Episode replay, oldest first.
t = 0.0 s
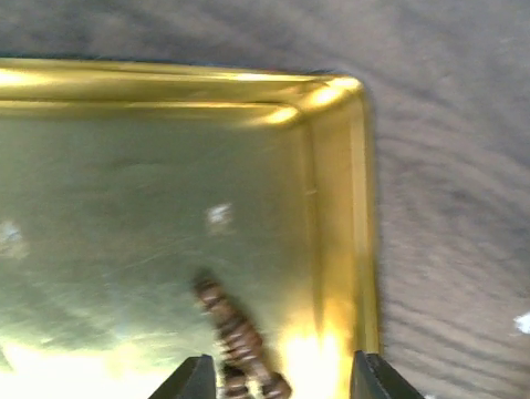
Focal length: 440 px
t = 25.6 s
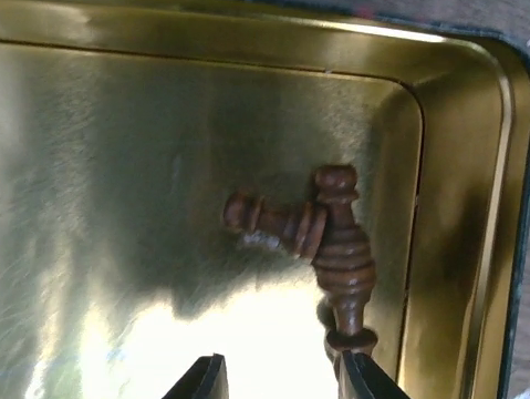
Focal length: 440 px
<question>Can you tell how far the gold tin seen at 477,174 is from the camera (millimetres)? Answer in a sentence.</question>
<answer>It's about 94 millimeters away.</answer>
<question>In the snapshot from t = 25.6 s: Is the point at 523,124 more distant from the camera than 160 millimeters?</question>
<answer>No</answer>
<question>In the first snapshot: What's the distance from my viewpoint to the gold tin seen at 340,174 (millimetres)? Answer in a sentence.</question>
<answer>It's about 168 millimeters away.</answer>
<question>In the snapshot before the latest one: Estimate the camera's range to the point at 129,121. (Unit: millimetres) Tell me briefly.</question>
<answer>Close to 171 millimeters.</answer>
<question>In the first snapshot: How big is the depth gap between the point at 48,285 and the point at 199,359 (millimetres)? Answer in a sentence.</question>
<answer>My estimate is 74 millimeters.</answer>
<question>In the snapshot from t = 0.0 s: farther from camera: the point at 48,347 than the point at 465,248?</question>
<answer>No</answer>
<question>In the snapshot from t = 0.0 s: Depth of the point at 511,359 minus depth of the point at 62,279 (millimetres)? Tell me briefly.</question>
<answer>Looks like 80 millimeters.</answer>
